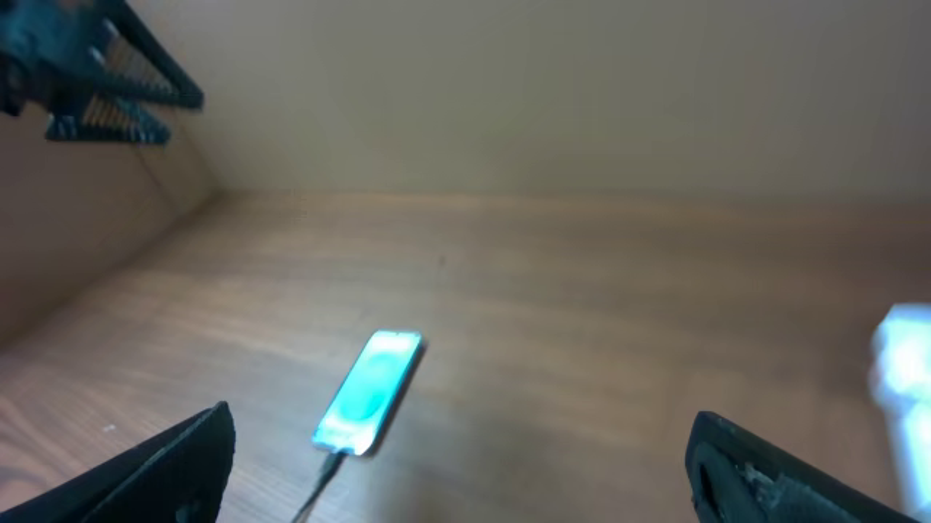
Counting only the direction the gripper points, the phone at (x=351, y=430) is ahead of the jaw tips by 0.281 m.
In the photo, the phone is found to the left of the gripper.
